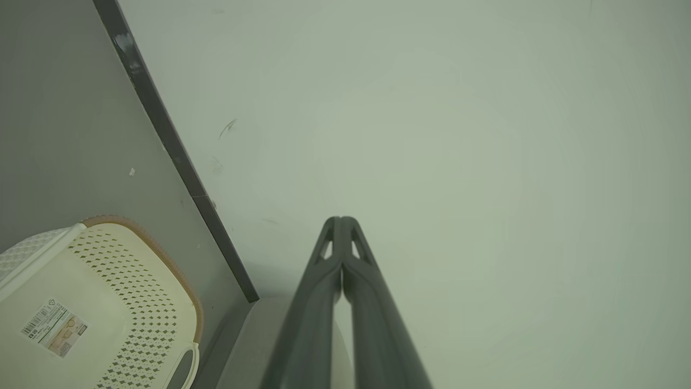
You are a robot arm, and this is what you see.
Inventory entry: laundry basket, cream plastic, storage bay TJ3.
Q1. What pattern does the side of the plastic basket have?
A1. It has rows of small holes.

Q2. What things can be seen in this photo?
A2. Gripper, plastic basket with a label, pale wall, grey panel, dark strip

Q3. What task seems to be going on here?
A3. No clear task is under way; the gripper is closed and holding nothing that can be seen.

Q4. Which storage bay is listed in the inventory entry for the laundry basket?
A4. The laundry basket is listed in storage bay TJ3.

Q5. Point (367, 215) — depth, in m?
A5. It's 0.691m away.

